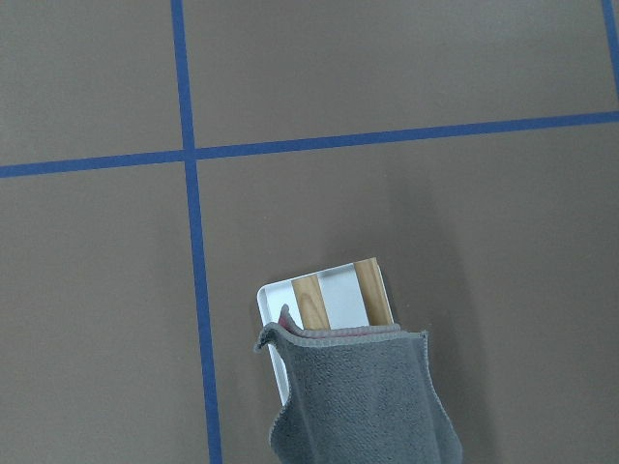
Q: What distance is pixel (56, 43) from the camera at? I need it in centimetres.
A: 38.9
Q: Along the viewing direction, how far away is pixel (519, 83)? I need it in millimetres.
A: 411
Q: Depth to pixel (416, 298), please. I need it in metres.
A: 0.385
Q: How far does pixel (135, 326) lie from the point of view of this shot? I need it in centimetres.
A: 36.9
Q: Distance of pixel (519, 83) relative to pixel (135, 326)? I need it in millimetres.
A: 399
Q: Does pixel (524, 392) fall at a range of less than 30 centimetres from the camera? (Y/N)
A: N
